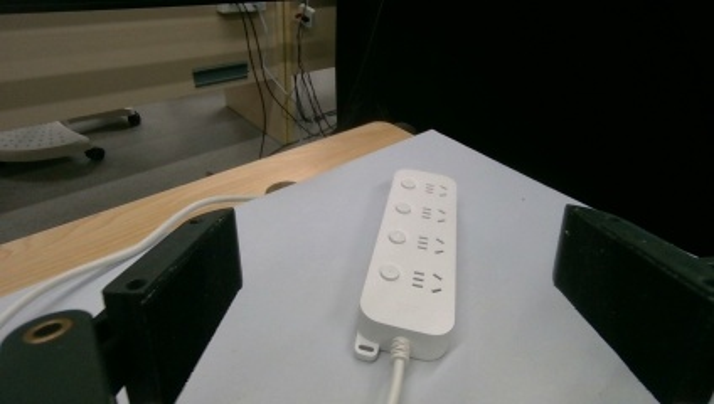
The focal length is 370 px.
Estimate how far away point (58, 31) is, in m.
1.011
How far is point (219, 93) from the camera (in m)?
2.141
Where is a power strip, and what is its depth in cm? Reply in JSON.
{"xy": [408, 302], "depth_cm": 25.9}
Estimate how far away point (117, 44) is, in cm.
110.4
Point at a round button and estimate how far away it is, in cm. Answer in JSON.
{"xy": [388, 270], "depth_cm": 27.9}
